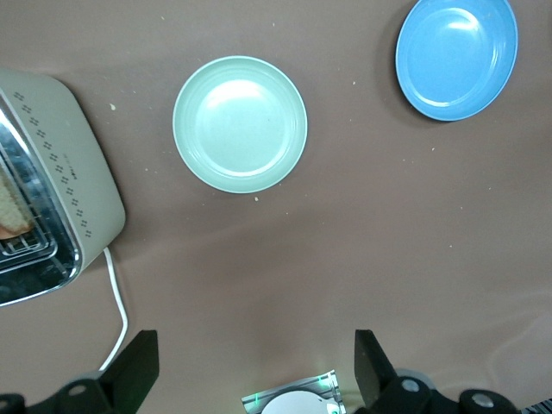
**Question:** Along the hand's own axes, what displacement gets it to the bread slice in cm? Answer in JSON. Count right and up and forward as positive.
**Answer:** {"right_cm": -25.0, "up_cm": 3.8, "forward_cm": 16.7}

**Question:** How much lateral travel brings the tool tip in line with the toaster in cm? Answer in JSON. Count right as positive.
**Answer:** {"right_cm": -23.3}

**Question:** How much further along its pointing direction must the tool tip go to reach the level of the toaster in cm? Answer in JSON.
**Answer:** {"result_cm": 20.3}

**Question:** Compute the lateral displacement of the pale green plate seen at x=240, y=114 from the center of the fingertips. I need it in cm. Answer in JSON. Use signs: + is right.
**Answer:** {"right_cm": -4.9}

